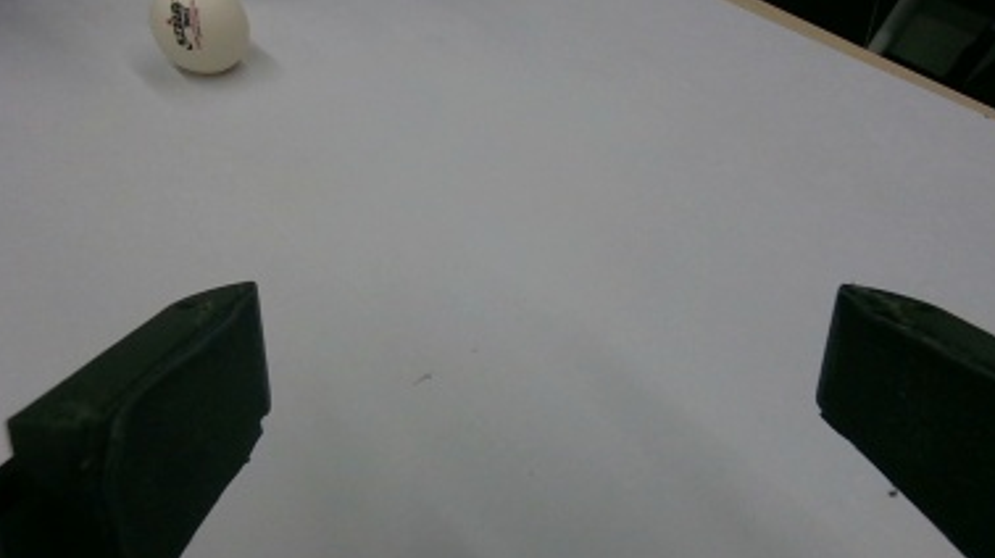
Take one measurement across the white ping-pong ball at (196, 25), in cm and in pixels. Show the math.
Real span ~ 3.8 cm
Edge pixels: (162, 46), (239, 0)
Apparent span = sqrt((239 - 162)**2 + (46 - 0)**2) = 90 px
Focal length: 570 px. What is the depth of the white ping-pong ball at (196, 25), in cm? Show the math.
Depth = focal length * real span / apparent span = 570 * 3.8 / 90 = 24.1 cm
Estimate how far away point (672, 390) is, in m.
0.184
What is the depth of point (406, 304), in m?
0.191
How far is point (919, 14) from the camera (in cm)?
133.1
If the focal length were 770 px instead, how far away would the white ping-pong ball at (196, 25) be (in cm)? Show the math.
Depth = focal length * real span / apparent span = 770 * 3.8 / 90 = 32.5 cm
